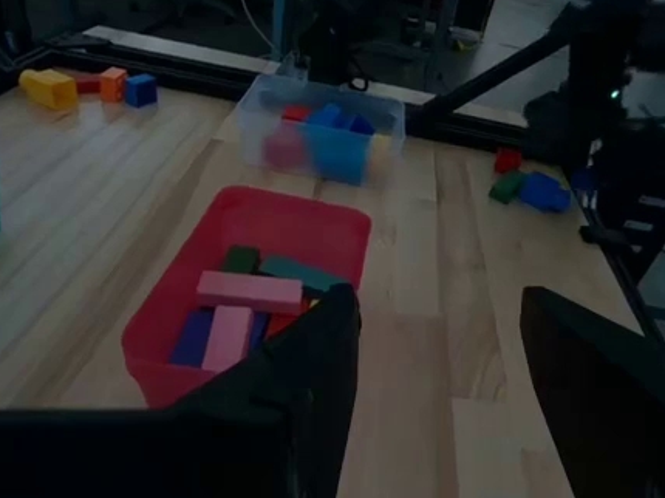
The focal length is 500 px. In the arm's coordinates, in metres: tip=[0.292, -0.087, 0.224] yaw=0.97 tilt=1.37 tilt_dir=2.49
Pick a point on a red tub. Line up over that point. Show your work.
Red tub: pixel (251, 277)
Going straight down, the gripper lands: below the picture
Gap right in the picture ≈ -0.084 m
Gap up in the picture ≈ 0.223 m
Picture right, in the arm's axes = (cos(yaw), sin(yaw)) = (cos(0.97), sin(0.97)) = (0.565, 0.825)
Picture up, in the arm's axes = (-sin(yaw), cos(yaw)) = (-0.825, 0.565)
Move = gap right × picture right + gap up × picture up = -0.084 × (0.565, 0.825) + 0.223 × (-0.825, 0.565) = (-0.231, 0.057) m
Goal = tip + move = (0.292, -0.087) + (-0.231, 0.057) = (0.061, -0.030) m
Distance to move = √((-0.231)² + 0.057²) = 0.238 m
Already lined up (within 0.02 m)? 0.238 ≥ 0.02, so no
